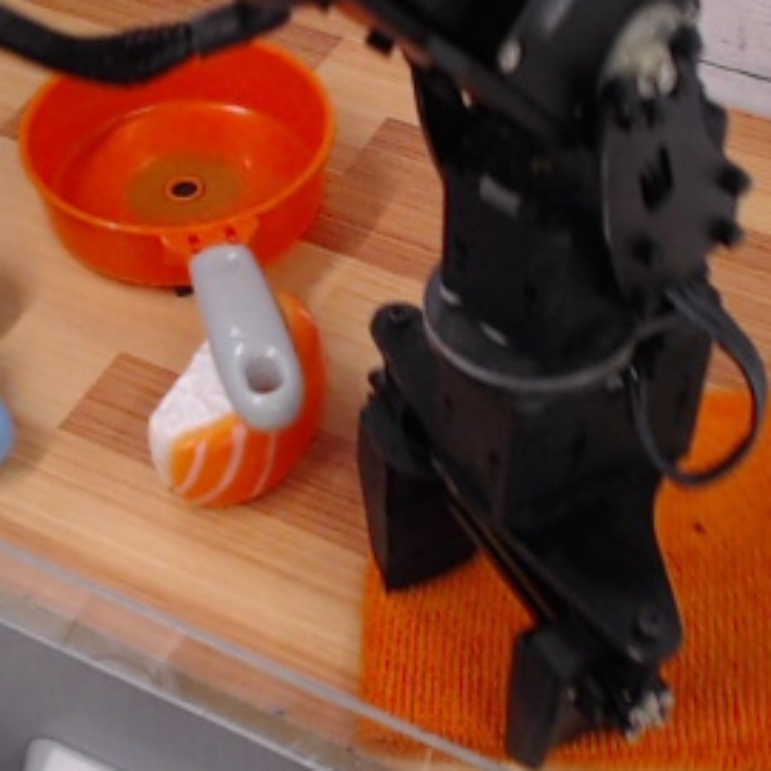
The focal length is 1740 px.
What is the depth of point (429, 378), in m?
0.366
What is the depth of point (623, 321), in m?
0.314
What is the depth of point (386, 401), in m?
0.381
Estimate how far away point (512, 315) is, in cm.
30.5
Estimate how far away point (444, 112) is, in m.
0.300
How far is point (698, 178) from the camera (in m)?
0.290
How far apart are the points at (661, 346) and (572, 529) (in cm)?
4.1
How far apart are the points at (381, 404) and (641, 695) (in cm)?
8.7
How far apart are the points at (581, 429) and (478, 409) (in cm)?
2.0
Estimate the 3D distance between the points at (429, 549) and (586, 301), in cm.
11.9
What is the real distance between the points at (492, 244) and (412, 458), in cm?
9.0
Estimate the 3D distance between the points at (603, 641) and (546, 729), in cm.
2.5
